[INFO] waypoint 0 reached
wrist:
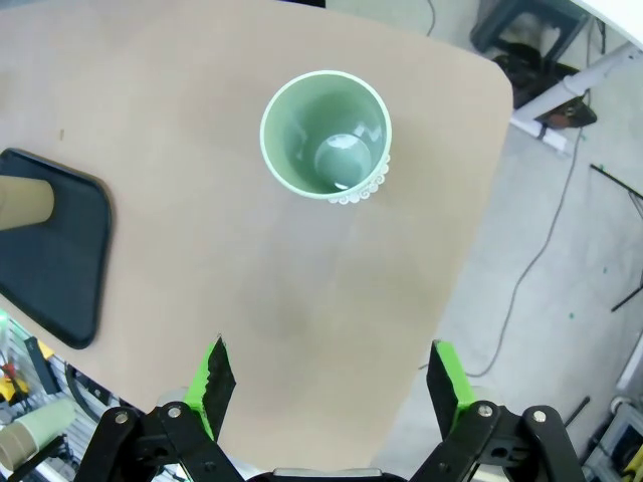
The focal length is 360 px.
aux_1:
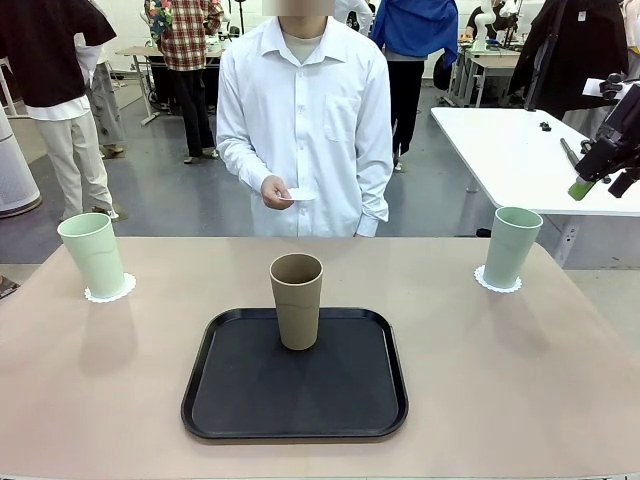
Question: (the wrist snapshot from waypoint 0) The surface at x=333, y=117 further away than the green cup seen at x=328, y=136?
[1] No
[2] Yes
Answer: 1

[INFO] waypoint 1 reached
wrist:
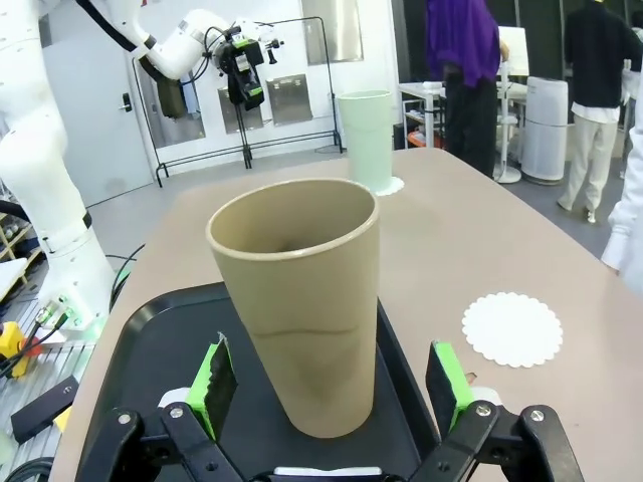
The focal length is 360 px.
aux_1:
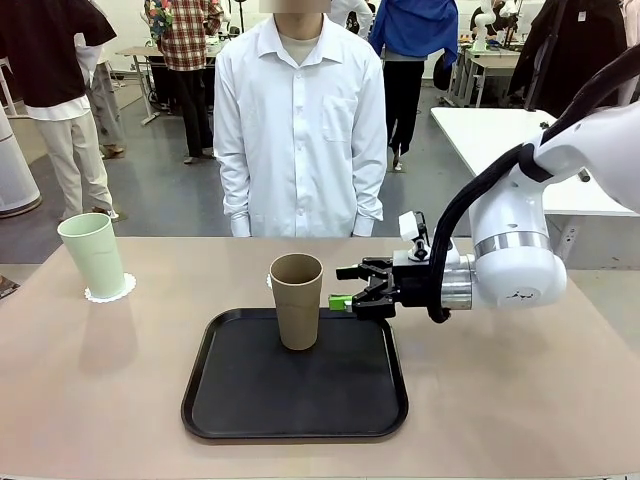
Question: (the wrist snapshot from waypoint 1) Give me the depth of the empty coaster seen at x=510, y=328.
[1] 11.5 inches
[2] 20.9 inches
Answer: 1

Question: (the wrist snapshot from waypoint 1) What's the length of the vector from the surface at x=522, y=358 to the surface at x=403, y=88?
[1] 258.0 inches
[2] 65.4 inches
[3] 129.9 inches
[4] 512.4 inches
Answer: 3

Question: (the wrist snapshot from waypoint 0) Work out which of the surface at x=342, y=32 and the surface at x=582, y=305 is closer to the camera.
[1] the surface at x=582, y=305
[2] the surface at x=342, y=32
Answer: 2

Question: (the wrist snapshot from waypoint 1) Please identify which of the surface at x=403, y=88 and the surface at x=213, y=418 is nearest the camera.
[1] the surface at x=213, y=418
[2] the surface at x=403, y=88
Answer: 1

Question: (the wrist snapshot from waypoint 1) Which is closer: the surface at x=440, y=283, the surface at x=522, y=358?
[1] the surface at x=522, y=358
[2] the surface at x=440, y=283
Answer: 1

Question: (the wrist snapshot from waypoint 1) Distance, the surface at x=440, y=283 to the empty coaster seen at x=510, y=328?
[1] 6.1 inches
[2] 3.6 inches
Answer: 2

